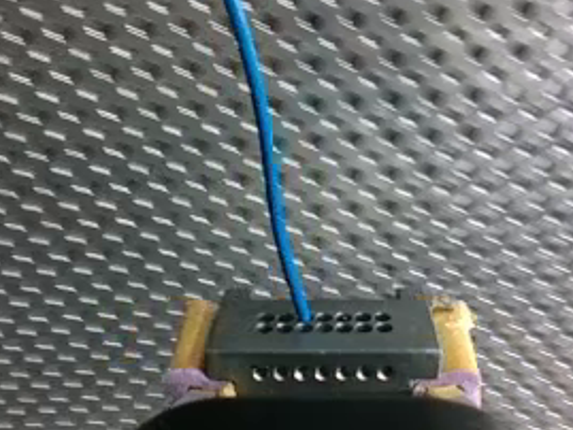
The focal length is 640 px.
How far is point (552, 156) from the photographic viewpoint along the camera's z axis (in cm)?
32.9

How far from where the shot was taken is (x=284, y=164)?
1.110ft

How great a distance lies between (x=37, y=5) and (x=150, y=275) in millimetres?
150

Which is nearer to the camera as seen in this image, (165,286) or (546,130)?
(546,130)

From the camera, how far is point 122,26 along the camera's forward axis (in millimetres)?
309

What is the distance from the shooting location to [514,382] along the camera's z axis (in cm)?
39.2

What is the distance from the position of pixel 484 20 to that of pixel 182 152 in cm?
16.2

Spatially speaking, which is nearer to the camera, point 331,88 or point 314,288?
point 331,88

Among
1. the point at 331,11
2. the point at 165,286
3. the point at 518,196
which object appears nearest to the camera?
the point at 331,11

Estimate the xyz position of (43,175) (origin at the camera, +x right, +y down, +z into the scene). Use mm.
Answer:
(-128, -21, 347)

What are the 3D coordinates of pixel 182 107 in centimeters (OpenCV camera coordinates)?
(-5.2, -5.4, 32.7)

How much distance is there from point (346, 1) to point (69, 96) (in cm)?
14.4

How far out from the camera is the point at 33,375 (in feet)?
1.31

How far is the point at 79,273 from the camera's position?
1.215 feet

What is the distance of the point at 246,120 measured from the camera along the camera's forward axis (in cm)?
32.8

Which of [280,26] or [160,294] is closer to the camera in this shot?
[280,26]

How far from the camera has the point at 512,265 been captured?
357 mm

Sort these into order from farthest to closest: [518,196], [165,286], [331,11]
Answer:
[165,286] > [518,196] > [331,11]

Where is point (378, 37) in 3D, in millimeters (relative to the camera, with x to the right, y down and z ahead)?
(44, -85, 309)

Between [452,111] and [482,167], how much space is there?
35 millimetres

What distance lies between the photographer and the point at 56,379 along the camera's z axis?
0.40 metres

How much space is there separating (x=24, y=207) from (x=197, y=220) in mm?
93

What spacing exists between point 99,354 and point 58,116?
0.480 ft
